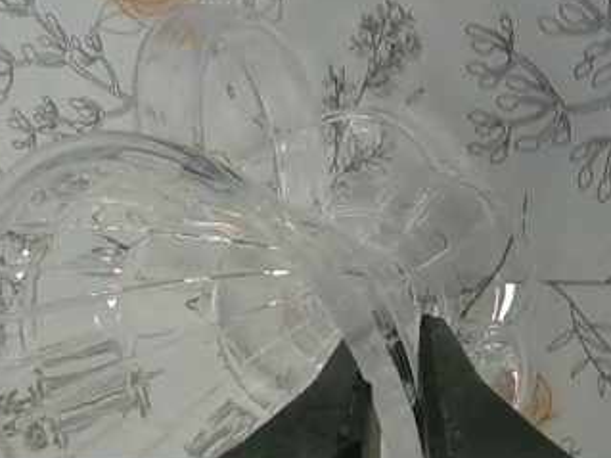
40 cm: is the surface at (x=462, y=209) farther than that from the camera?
Nope.
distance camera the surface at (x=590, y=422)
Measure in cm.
Around 18.4 cm.
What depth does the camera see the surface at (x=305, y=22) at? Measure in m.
Around 0.199 m.
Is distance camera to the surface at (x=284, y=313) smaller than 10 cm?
Nope.
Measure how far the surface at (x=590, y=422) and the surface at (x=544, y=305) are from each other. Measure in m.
Around 0.033 m.
